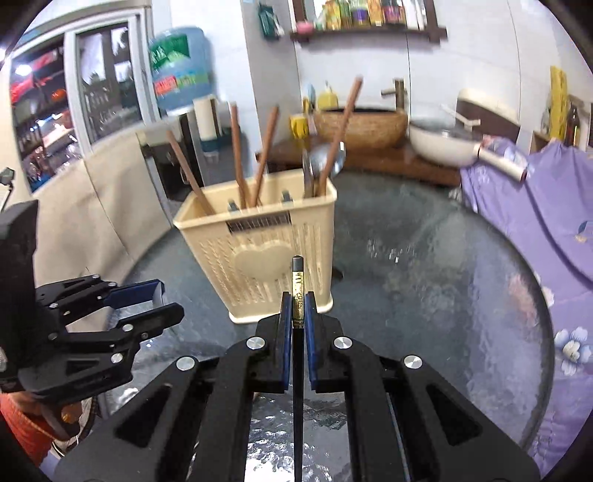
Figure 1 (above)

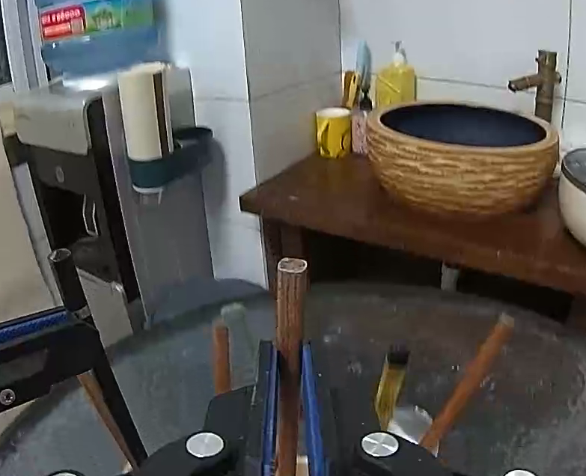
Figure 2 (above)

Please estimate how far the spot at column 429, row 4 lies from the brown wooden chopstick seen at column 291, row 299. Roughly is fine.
1088 millimeters.
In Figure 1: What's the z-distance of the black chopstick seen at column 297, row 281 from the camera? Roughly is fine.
123 millimeters.
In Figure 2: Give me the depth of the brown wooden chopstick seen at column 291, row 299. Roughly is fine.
125 millimeters.
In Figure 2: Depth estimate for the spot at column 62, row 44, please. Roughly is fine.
782 millimeters.
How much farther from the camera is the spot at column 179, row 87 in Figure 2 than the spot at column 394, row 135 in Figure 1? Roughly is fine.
238 millimeters.
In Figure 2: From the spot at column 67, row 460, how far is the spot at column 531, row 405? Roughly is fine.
485 millimeters.
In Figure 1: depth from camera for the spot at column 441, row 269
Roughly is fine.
300 millimeters.
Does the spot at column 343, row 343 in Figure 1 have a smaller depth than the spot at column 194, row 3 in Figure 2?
Yes.
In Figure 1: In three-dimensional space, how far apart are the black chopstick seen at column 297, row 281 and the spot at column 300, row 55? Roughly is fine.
1301 millimeters.
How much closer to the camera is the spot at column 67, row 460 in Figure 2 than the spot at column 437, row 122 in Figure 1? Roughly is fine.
257 millimeters.
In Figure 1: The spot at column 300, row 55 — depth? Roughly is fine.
936 millimeters.
